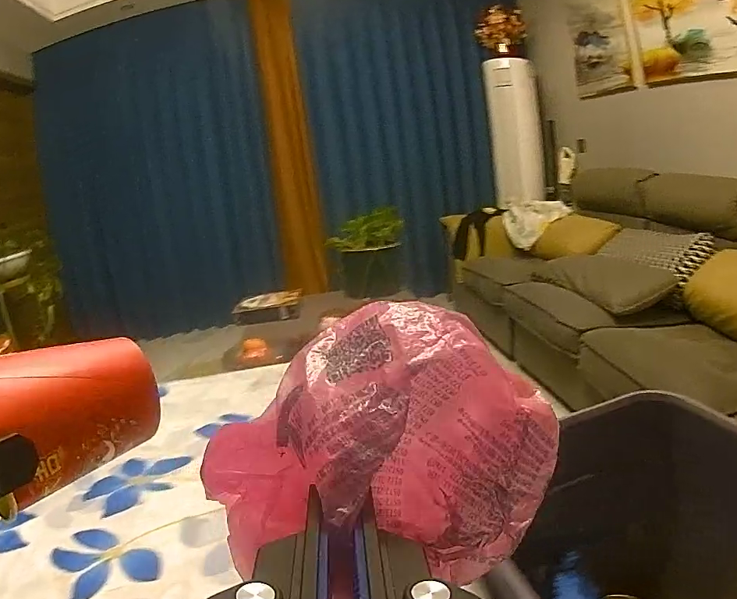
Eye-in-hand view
Operator: Not the pixel distance, the real one: how far is the gray bin located at (x=731, y=499) from the pink bag located at (x=403, y=435)? Use mm.
Robot: ~335 millimeters
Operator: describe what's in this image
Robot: A gripper is at a crumpled pink printed plastic bag over a flower-patterned tablecloth, with a red cylindrical object on the left, a dark bin on the right, and a living room with a sofa and blue curtains behind.
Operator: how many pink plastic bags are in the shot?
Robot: Just one
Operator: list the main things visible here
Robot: pink plastic bag, red cylindrical object, floral tablecloth, dark bin, sofa, cushions, curtains, potted plants, wall art, gripper
